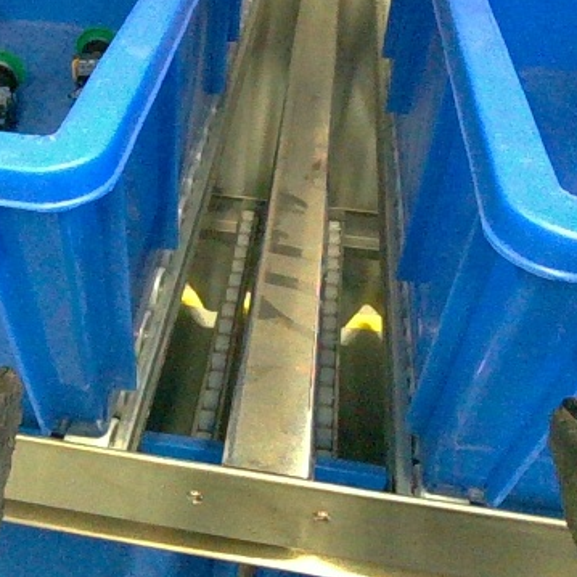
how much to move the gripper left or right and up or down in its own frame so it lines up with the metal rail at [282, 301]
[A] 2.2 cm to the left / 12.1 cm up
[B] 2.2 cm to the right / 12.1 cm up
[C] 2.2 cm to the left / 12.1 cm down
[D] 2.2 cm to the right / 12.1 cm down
[D] 2.2 cm to the right / 12.1 cm down
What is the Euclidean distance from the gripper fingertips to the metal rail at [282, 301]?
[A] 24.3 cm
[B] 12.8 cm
[A] 24.3 cm
